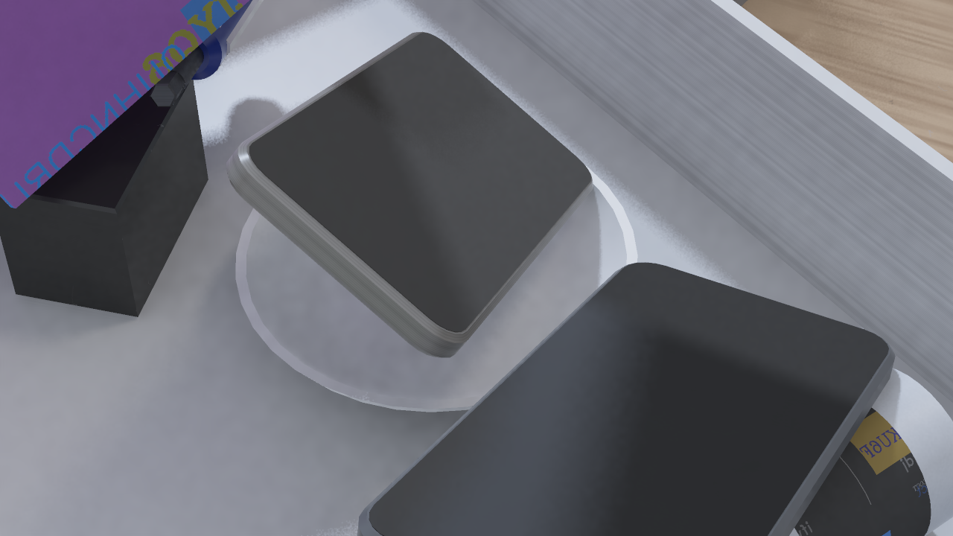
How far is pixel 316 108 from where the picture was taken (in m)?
0.471

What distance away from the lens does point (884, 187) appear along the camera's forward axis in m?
0.509

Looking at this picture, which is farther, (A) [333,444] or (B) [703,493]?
(A) [333,444]

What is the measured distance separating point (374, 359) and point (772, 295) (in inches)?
4.68

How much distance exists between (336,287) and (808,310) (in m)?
0.138

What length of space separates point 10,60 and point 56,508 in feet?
0.389

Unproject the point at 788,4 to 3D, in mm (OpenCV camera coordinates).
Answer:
(108, -91, 656)

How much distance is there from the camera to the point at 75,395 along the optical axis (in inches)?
20.93

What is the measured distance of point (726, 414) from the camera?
1.427 feet

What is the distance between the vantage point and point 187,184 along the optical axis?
573 millimetres

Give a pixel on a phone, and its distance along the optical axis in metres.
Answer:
(415, 189), 0.473 metres

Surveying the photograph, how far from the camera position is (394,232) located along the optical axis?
0.449 m

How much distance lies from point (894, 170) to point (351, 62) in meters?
0.204

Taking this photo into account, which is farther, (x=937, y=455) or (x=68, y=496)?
(x=68, y=496)

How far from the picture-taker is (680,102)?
57.4 cm

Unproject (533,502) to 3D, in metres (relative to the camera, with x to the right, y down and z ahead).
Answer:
(0.012, 0.049, 0.393)

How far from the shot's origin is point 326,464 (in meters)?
0.514

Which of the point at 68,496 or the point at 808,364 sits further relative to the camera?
the point at 68,496
